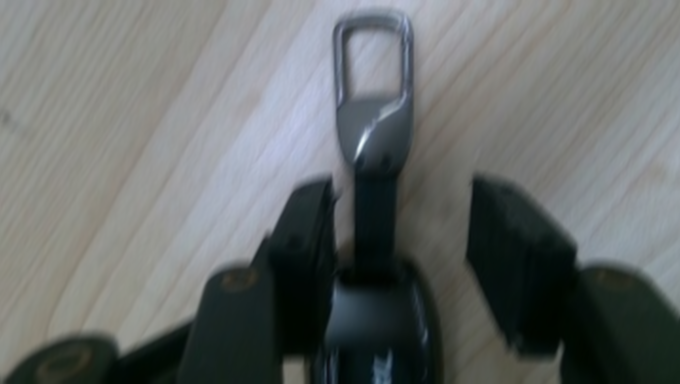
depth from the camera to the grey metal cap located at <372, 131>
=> 4.4 inches
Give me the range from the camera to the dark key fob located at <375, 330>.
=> 3.8 inches
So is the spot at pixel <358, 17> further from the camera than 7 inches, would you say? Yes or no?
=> no
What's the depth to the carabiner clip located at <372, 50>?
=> 4.5 inches
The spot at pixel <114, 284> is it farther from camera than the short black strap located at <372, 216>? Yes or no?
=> yes
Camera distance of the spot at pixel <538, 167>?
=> 4.5 inches
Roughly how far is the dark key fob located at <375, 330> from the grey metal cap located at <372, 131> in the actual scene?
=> 2.0 inches
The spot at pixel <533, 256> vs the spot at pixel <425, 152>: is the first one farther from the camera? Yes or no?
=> no
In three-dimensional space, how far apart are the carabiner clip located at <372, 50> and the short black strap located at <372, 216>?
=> 1.8 inches
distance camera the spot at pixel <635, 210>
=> 4.4 inches
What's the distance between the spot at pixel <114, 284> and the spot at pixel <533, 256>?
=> 5.3 inches
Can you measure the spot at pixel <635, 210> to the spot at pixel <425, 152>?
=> 2.5 inches
